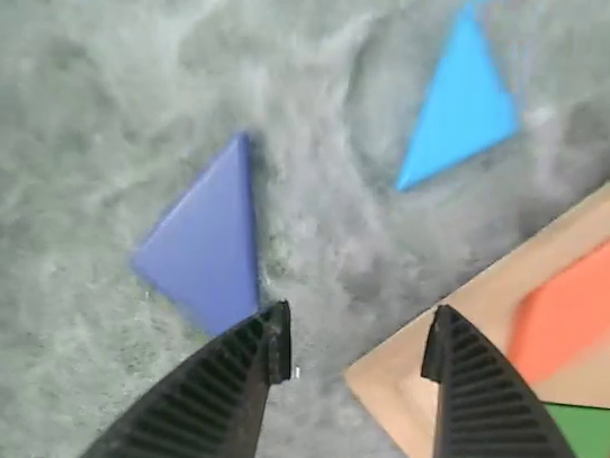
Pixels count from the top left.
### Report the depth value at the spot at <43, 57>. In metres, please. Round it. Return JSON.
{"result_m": 0.13}

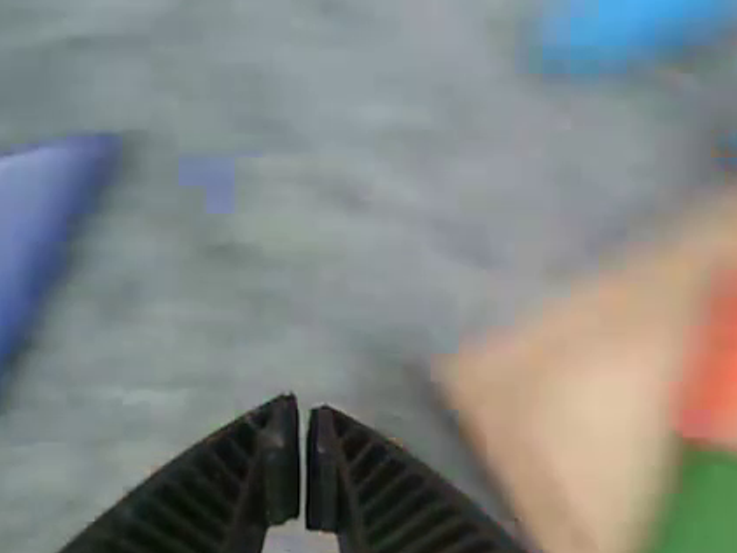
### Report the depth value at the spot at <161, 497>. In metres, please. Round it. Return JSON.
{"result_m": 0.10}

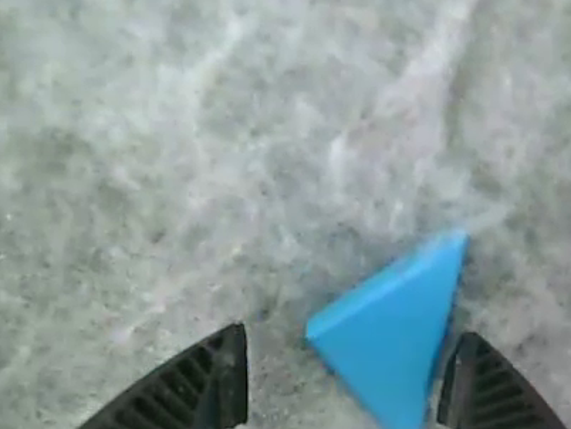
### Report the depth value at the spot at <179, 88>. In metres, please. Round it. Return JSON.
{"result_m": 0.11}

